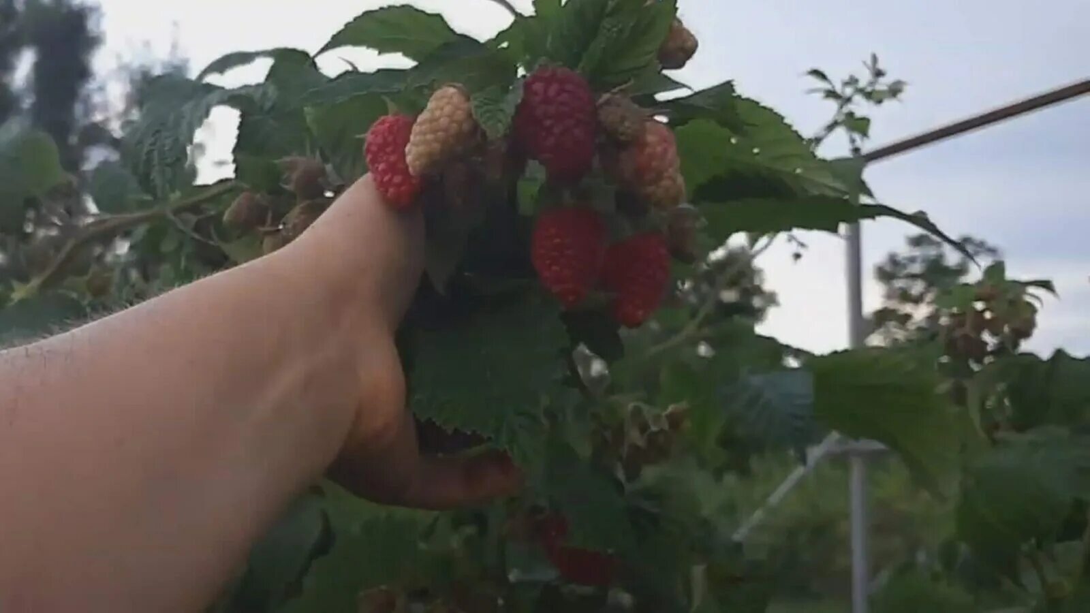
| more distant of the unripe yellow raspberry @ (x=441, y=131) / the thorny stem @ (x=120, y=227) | the thorny stem |
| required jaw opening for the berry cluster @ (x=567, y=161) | 87 millimeters |
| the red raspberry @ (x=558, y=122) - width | 22 millimeters |
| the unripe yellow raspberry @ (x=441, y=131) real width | 16 millimeters |
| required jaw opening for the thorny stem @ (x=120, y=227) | 5 millimeters |
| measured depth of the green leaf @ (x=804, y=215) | 675 millimeters |
